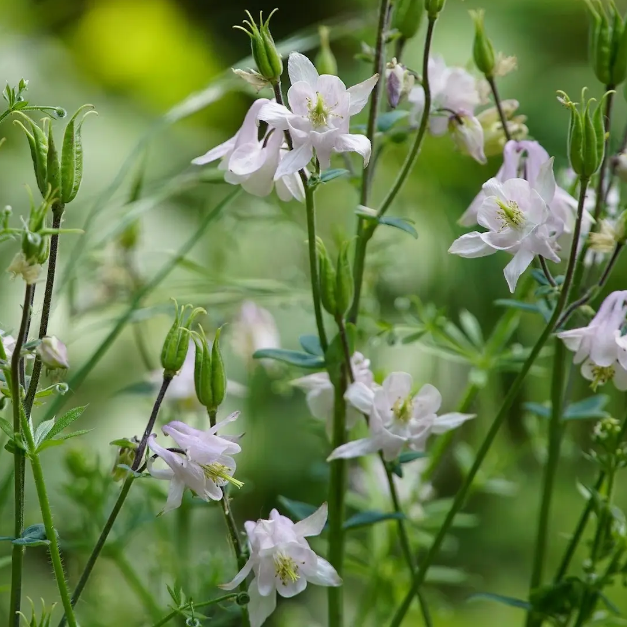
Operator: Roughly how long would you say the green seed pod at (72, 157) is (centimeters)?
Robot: Around 2.4 cm
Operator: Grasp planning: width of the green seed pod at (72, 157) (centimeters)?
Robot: Around 0.6 cm
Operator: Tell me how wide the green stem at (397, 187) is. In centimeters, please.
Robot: Around 0.2 cm
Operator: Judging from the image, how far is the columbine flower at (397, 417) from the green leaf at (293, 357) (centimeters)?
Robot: Around 3.4 cm
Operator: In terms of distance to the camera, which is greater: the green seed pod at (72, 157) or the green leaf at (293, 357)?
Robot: The green leaf
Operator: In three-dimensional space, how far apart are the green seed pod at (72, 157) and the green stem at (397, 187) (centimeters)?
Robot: Around 9.9 cm
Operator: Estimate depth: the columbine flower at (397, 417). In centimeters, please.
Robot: Around 45.1 cm
